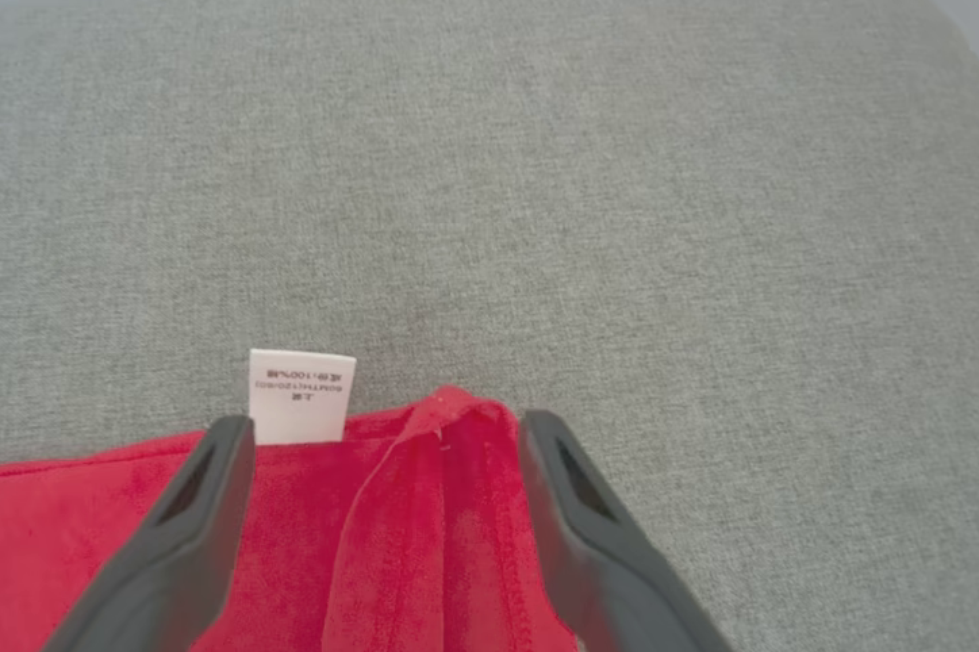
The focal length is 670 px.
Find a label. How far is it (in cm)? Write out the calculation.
Location: (303, 392)
Endpoints: (248, 396), (348, 401)
Size in pixels = sqrt((348 - 248)^2 + (401 - 396)^2) = 100 px
True size ≈ 2.6 cm
Distance = focal length * true size / size in pixels = 670 * 2.6 / 100 = 17.4 cm
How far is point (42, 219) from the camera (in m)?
0.214
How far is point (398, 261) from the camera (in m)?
0.213
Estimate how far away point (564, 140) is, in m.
0.235
